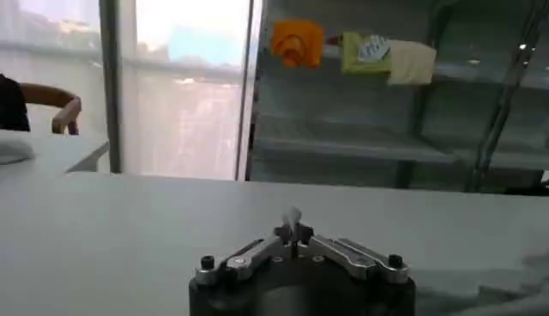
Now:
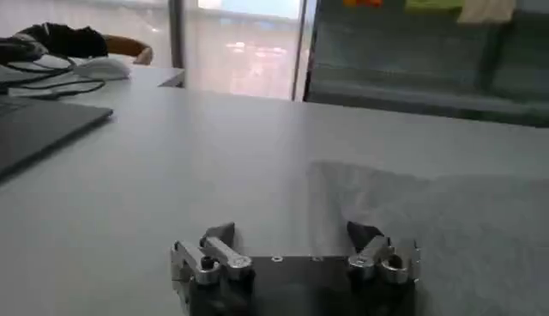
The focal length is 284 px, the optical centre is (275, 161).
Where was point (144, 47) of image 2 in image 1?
[72, 98]
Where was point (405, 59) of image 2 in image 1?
[345, 111]
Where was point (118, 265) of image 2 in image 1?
out of view
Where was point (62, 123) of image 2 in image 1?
out of view
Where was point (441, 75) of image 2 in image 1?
[378, 124]
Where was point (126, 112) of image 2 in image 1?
[5, 227]
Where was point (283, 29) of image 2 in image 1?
[226, 83]
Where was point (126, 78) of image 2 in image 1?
[27, 159]
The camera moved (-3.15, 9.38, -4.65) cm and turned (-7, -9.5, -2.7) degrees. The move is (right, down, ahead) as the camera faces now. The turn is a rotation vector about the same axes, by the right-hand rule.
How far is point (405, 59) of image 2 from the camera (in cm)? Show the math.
Same point in image 1: (345, 111)
Lens distortion: small
Without the rotation = (345, 111) rotated by (7, 9.5, 2.7) degrees = (404, 75)
Shift in y = 75 − 59 = 16 px
Pixels from centre = 75 − 161 = -86 px
Depth = (focal length × move down − pixels from centre × move ahead) / shift = (284 × 9.38 − (-86) × (-4.65)) / 16 = (2663.92 − 399.9) / 16 = 2264.02 / 16 = 141.5 cm
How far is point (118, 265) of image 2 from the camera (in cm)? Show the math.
Same point in image 1: out of view, so can't triangulate
Depth by eye ≈ 18.5 cm
